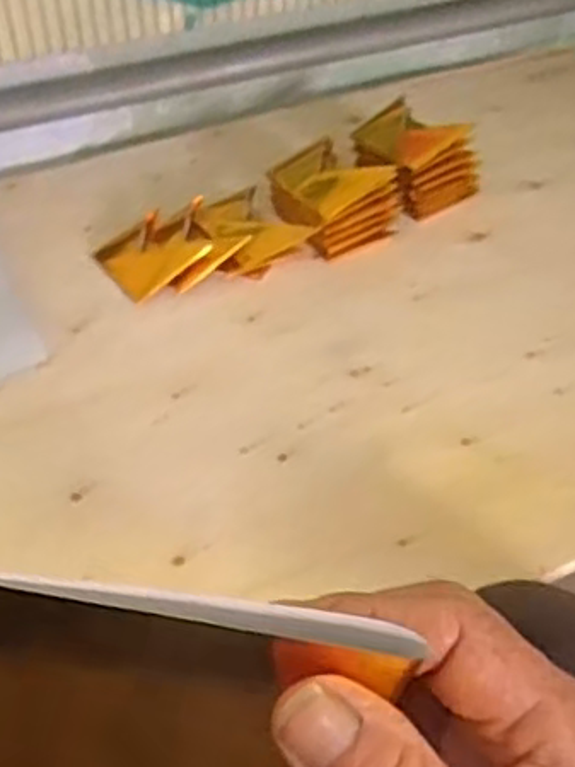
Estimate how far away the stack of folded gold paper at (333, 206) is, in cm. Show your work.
Edges: (271, 199), (399, 199)
Real size ≈ 11.6 cm
Apparent size = 399 − 271 = 128 px
Focal length ≈ 970 px
Depth = focal length × real size / apparent size = 970 × 11.6 / 128 = 87.9 cm
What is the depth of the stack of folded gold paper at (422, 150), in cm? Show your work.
Edges: (380, 110), (467, 198)
Real size ≈ 11.7 cm
Apparent size = √((467 − 380)² + (198 − 110)²) = 124 px
Depth = focal length × real size / apparent size = 970 × 11.7 / 124 = 91.5 cm
